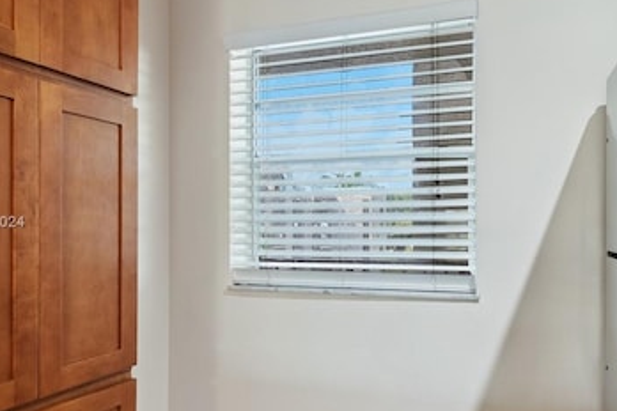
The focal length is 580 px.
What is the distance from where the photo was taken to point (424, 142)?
6.80 ft

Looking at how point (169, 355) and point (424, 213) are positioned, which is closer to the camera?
point (424, 213)

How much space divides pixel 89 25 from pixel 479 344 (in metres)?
1.53

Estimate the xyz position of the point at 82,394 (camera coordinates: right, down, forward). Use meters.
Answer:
(-0.57, 0.48, 1.52)

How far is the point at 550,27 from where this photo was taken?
1.87m

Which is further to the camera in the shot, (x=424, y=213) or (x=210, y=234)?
(x=210, y=234)

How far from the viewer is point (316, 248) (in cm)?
225

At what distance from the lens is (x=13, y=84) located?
4.44ft

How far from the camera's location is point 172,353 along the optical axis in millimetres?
2516

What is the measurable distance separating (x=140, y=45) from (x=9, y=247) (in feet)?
4.19

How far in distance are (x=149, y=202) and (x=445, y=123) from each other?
122 centimetres

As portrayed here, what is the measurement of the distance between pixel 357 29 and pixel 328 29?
115mm

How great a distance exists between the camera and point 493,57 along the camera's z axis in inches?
76.9

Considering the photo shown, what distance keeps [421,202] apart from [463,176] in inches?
7.0

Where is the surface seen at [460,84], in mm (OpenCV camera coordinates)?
(538, -427, 2021)

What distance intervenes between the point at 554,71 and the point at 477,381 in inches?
42.5

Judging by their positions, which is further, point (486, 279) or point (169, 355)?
point (169, 355)

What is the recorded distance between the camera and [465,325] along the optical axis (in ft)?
6.49

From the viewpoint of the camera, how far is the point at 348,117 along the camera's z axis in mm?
2208

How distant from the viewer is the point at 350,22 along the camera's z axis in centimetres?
219

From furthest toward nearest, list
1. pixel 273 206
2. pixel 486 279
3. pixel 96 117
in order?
pixel 273 206, pixel 486 279, pixel 96 117

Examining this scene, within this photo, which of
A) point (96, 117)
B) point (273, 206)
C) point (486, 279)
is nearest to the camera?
point (96, 117)

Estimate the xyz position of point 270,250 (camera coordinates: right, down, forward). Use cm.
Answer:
(-15, 18, 235)
